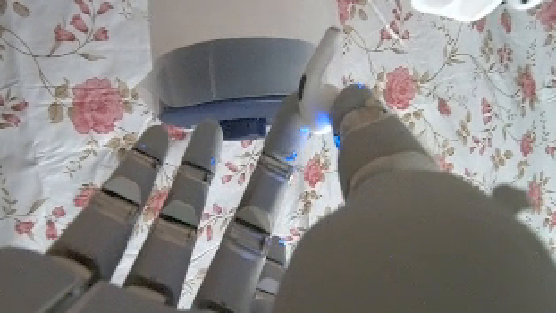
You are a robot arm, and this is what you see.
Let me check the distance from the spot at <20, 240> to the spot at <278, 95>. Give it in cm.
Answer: roughly 49.2 centimetres
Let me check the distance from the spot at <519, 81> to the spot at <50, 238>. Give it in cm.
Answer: roughly 105.4 centimetres
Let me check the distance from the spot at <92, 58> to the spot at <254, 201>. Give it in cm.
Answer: roughly 56.9 centimetres
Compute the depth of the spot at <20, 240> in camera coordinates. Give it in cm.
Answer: The spot at <20, 240> sits about 56.7 centimetres away.
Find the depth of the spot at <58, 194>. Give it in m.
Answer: Depth: 0.590 metres.
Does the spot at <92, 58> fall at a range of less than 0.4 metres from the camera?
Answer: nope
